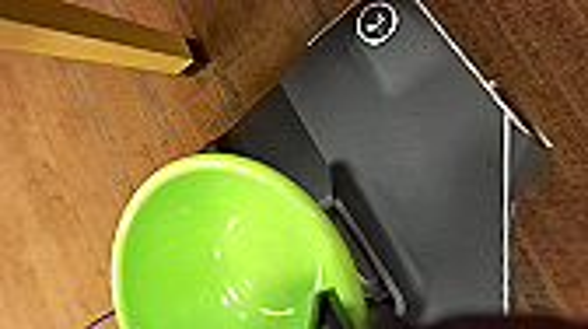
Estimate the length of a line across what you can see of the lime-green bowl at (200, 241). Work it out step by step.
Real span ≈ 10.2 cm
Endpoints: (117, 241), (341, 241)
Span in the image = 341 - 117 = 224 px
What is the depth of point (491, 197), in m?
0.363
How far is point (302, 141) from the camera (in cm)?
52.6
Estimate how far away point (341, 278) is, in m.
0.135
